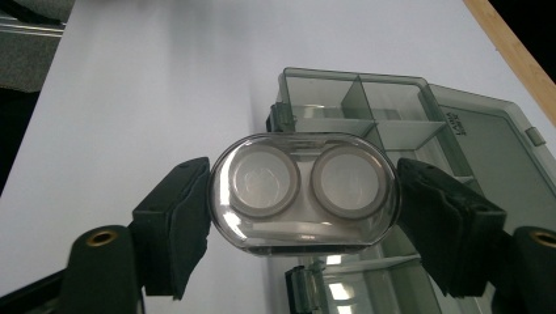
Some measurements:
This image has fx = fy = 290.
Quick one: how much further out is the spot at pixel (384, 104) than the spot at pixel (317, 233)? Use a full sentence.
=> From the camera, the spot at pixel (384, 104) is more distant than the spot at pixel (317, 233) by 19.0 centimetres.
i need the depth for the spot at pixel (123, 20)
Use a full sentence.
=> Measured from the camera, the spot at pixel (123, 20) is 27.0 centimetres away.
hey which is further back, the spot at pixel (495, 147) or the spot at pixel (300, 83)
Use a full sentence.
=> Of the spot at pixel (495, 147) and the spot at pixel (300, 83), the more distant from the viewpoint is the spot at pixel (495, 147).
From this vantage point, how far off is the spot at pixel (470, 67)? Use a full sentence.
=> The spot at pixel (470, 67) has a depth from the camera of 34.6 centimetres.
